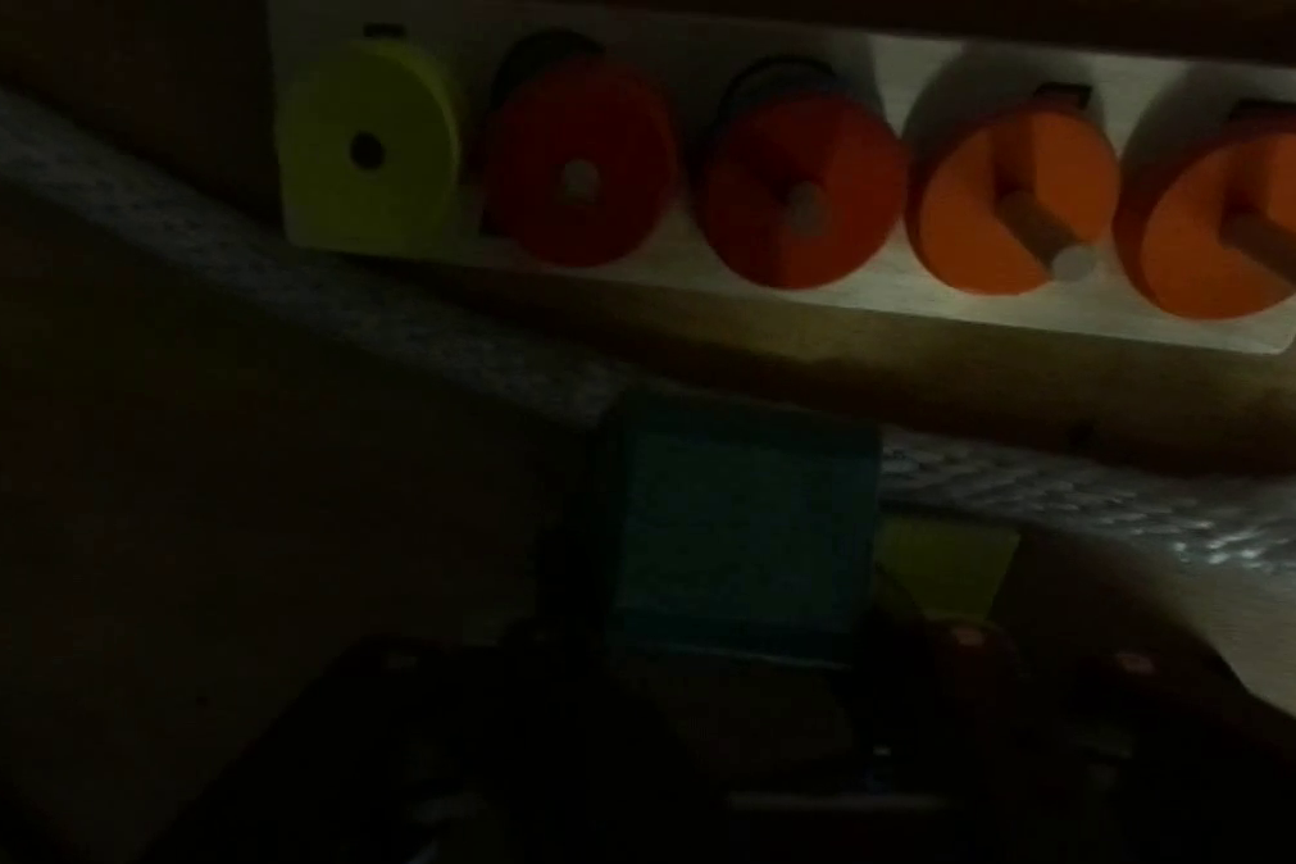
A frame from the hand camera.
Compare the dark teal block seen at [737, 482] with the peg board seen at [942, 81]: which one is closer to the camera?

dark teal block

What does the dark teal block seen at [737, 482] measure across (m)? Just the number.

0.04

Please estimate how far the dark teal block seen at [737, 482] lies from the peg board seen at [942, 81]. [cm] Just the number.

9

